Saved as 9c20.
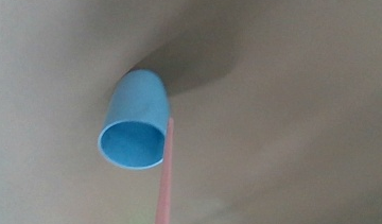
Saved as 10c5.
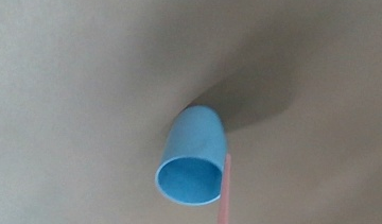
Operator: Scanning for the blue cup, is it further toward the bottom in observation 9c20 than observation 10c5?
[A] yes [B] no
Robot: [B] no
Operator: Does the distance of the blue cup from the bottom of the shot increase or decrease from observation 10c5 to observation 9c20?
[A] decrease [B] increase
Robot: [B] increase
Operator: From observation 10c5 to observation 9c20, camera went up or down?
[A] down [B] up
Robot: [A] down
